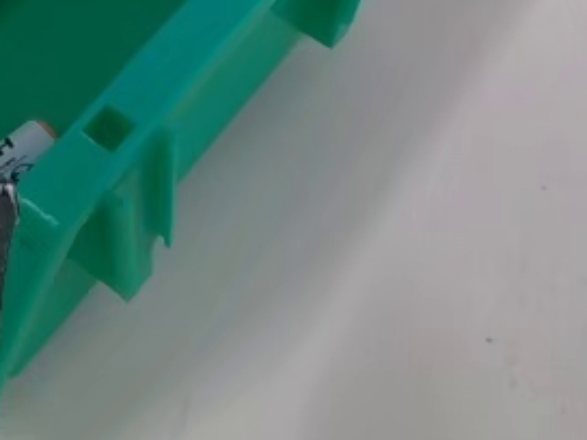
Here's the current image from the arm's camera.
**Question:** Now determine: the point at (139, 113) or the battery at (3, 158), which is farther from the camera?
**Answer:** Looks like the battery at (3, 158).

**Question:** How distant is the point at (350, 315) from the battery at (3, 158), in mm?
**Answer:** Estimated: 94mm.

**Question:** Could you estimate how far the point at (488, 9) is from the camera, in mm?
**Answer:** Its depth is about 270mm.

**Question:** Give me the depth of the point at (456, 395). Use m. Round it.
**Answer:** About 0.21m.

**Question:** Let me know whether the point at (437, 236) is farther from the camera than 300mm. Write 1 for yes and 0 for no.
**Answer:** 0

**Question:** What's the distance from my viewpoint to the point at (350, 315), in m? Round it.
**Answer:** The depth is 0.22m.

